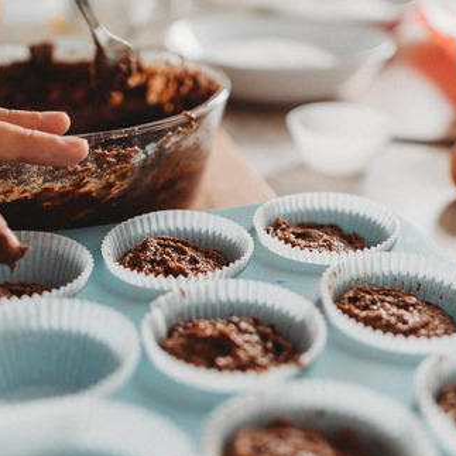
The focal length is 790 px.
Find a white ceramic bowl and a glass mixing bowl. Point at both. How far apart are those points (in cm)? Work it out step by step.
White ceramic bowl: pixel (283, 55), depth ≈ 70.7 cm
Glass mixing bowl: pixel (84, 184), depth ≈ 43.9 cm
Offset in the image plane ≈ 21.9 cm
Depth offset = 70.7 - 43.9 = 26.8 cm
Straight-line distance = √(offset in the image plane² + depth offset²) = √(21.9² + 26.8²) = 34.6 cm
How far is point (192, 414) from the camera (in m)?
0.334
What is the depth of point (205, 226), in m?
0.445
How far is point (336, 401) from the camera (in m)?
0.323
